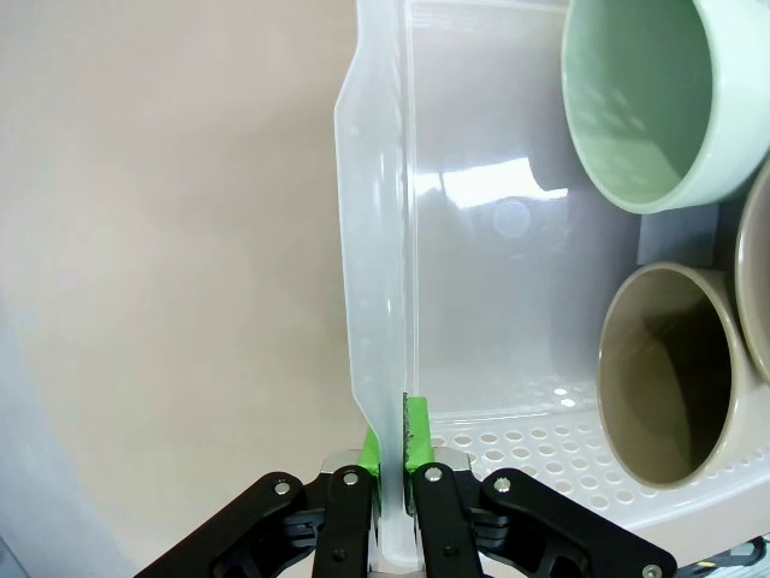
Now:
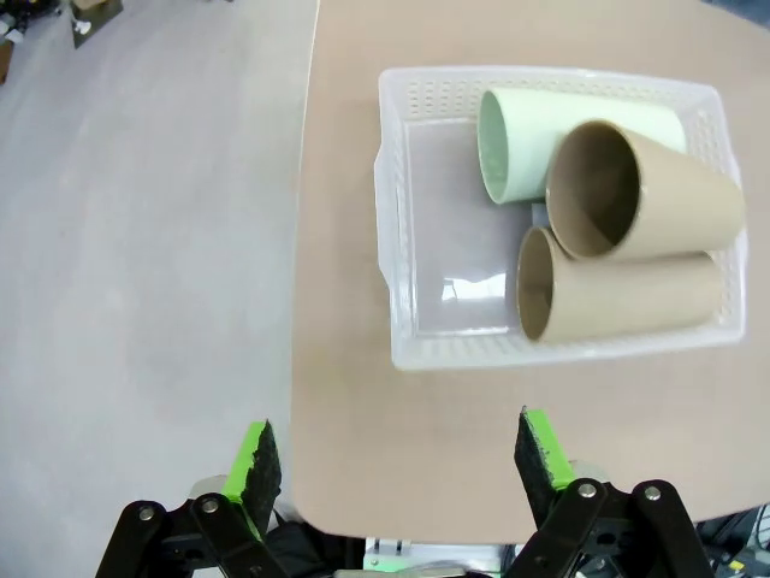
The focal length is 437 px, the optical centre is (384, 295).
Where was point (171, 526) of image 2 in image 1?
on the gripper
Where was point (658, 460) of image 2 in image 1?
hidden
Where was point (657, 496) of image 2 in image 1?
on the gripper
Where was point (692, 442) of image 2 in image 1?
hidden
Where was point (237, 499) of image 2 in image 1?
on the gripper
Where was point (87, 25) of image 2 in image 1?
out of view
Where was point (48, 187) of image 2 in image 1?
out of view
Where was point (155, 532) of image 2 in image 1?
on the gripper
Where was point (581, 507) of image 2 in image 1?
on the gripper
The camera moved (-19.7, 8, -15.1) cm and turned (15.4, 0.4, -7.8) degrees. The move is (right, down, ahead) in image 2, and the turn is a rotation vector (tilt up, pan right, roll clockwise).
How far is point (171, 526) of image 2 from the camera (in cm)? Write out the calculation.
Match in image 1: it moves with the camera, so can't triangulate
Estimated depth ≈ 8.7 cm
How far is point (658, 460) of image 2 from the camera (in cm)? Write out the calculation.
Match in image 1: hidden, so can't triangulate
Estimated depth ≈ 34.8 cm
